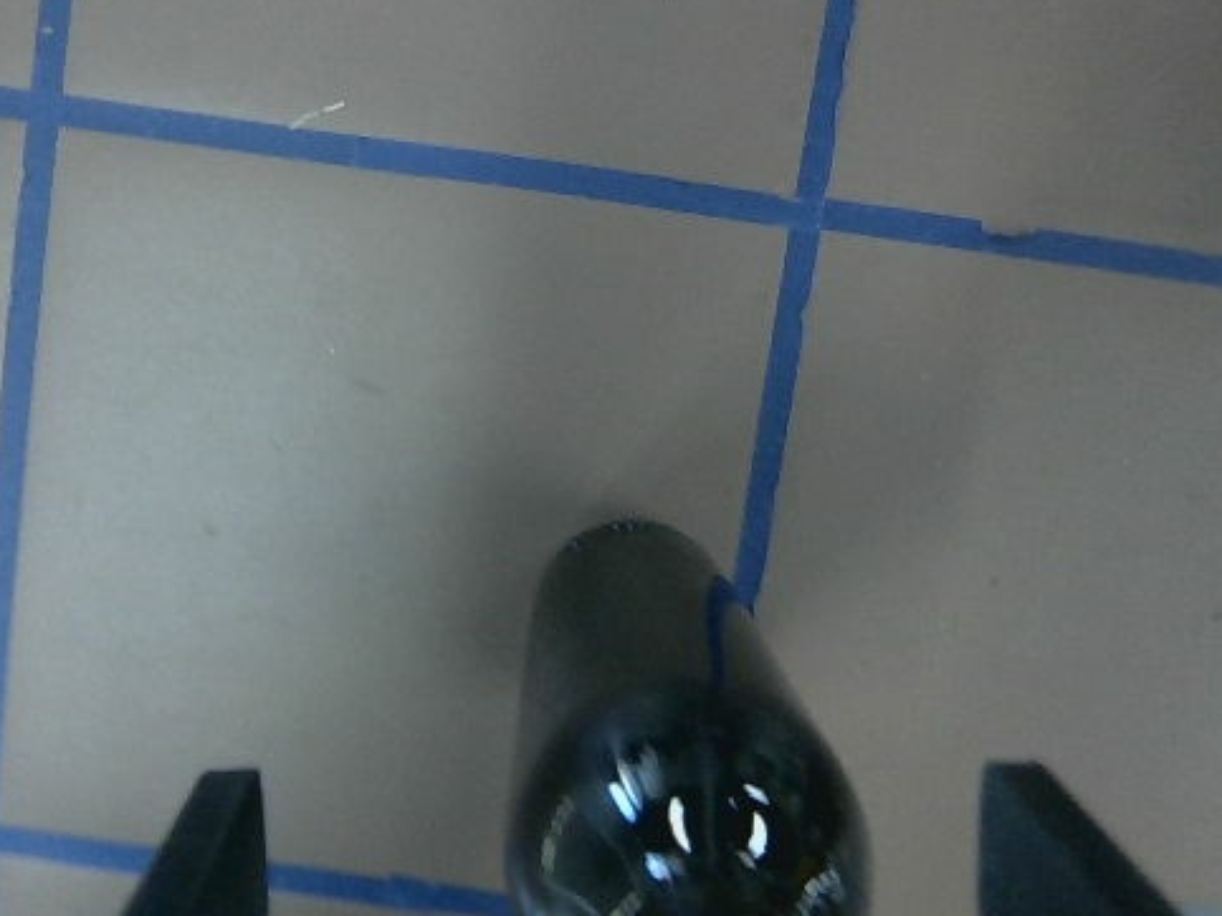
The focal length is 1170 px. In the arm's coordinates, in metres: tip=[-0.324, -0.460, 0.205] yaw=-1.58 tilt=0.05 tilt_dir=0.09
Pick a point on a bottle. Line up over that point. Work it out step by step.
Bottle: pixel (686, 826)
Where the gripper would land: (570, 511)
Offset right in the picture ≈ 0.016 m
Offset up in the picture ≈ -0.026 m
Picture right, in the arm's axes = (cos(yaw), sin(yaw)) = (cos(-1.58), sin(-1.58)) = (-0.009, -1.000)
Picture up, in the arm's axes = (-sin(yaw), cos(yaw)) = (1.000, -0.009)
Move = offset right × picture right + offset up × picture up = 0.016 × (-0.009, -1.000) + (-0.026) × (1.000, -0.009) = (-0.026, -0.016) m
Goal = tip + move = (-0.324, -0.460) + (-0.026, -0.016) = (-0.350, -0.476) m
Length of the move = √((-0.026)² + (-0.016)²) = 0.031 m
Already lined up (within 0.02 m)? 0.031 ≥ 0.02, so no
